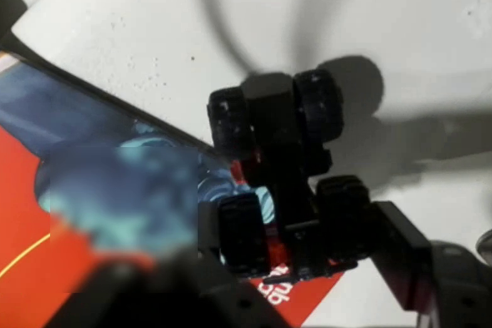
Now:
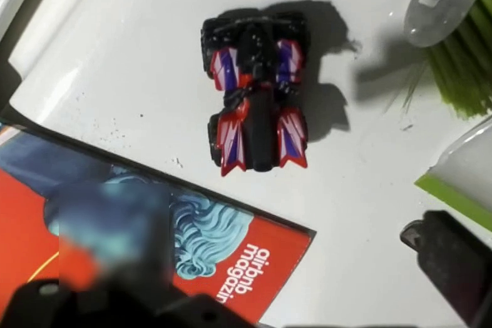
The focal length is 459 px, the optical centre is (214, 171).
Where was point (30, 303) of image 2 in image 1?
on the gripper
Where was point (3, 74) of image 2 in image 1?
[4, 0]
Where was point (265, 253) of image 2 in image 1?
hidden
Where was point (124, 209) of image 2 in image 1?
[143, 182]
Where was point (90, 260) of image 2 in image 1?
[88, 249]
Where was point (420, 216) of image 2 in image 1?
out of view
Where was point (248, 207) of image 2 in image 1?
hidden
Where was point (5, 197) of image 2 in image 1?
out of view
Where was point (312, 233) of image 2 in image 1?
hidden
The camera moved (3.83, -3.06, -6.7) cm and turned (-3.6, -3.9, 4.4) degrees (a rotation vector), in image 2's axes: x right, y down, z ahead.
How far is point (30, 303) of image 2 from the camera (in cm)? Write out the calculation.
Match in image 1: it moves with the camera, so can't triangulate
Estimated depth ≈ 10.2 cm
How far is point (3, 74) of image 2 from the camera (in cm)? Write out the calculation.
Match in image 1: (4, 0)
Lens distortion: small
With the camera's turn undone = (4, 0) rotated by (3.6, 3.9, -4.4) degrees = (23, -12)
Parallax in y = -12 - 74 = -86 px
Pixels from centre = -12 - 171 = -183 px
Depth = (focal length × move down - pixels from centre × move ahead) / parallax = (459 × (-3.06) - (-183) × (-6.7)) / (-86) = (-1404.54 - 1226.1) / (-86) = -2630.64 / (-86) = 30.6 cm
